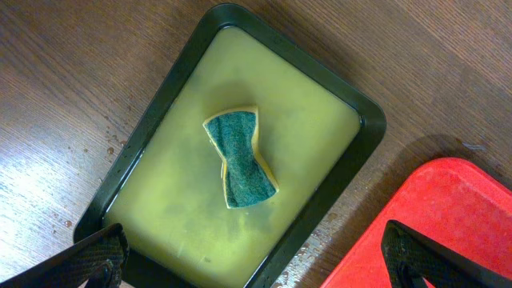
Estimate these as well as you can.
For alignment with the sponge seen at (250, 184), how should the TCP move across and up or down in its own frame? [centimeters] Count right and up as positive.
(-0.6, -7.0)
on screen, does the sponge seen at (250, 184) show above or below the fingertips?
Above.
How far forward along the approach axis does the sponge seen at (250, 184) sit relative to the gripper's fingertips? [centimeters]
13.3
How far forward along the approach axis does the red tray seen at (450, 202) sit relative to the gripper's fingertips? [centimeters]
15.5
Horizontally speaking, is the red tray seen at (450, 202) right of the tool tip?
Yes.
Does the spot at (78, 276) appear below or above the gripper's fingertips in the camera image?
Below.
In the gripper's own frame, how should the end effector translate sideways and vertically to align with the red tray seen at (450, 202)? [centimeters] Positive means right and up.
(21.3, -10.9)
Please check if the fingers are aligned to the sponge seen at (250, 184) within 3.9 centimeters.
No.
